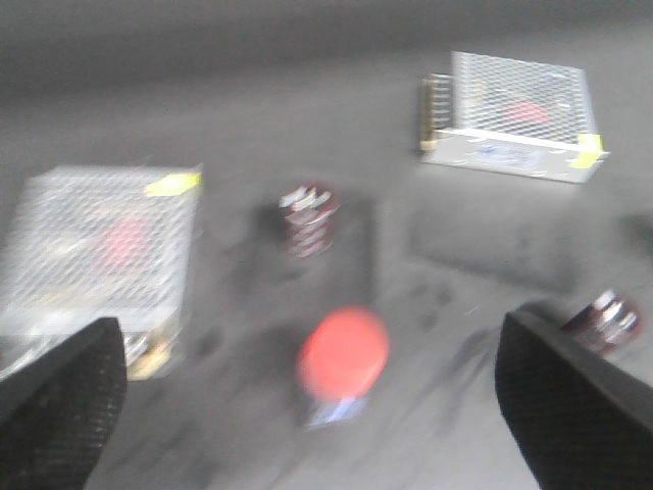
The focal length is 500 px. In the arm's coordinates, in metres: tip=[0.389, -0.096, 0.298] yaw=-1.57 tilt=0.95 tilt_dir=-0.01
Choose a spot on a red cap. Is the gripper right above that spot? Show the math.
Red cap: pixel (343, 357)
Where the gripper would land: (294, 468)
Offset right in the image ~ 0.021 m
Offset up in the image ~ 0.041 m
Image right, in the arm's axes = (cos(yaw), sin(yaw)) = (cos(-1.57), sin(-1.57)) = (0.001, -1.000)
Image up, in the arm's axes = (-sin(yaw), cos(yaw)) = (1.000, 0.001)
Move = offset right * image right + offset up * image up = 0.021 * (0.001, -1.000) + 0.041 * (1.000, 0.001) = (0.041, -0.021) m
New position = tip + move = (0.389, -0.096) + (0.041, -0.021) = (0.430, -0.117) m
Distance to move = sqrt(0.041**2 + (-0.021)**2) = 0.046 m
Lined up (within 0.02 m)? 0.046 >= 0.02, so no
